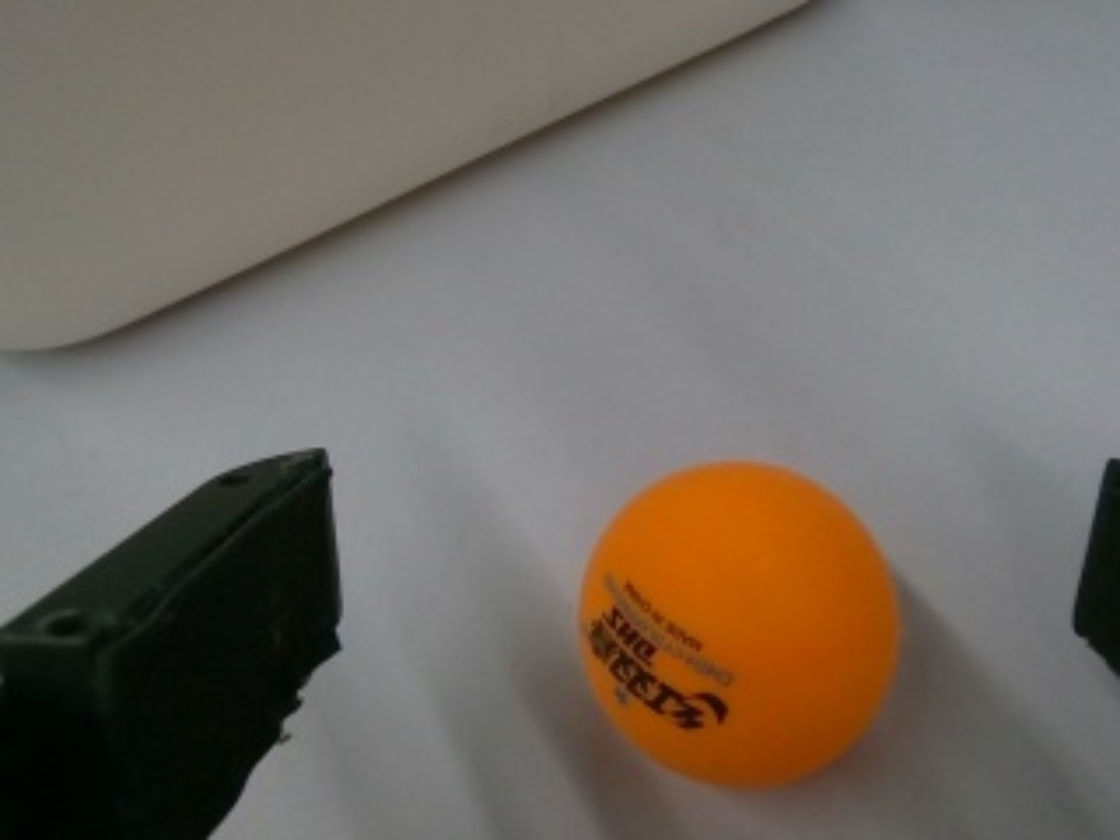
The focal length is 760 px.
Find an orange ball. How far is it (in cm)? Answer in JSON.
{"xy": [740, 600], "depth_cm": 8.3}
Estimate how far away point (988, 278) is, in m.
0.155
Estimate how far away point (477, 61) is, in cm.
15.2
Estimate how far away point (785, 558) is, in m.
0.085
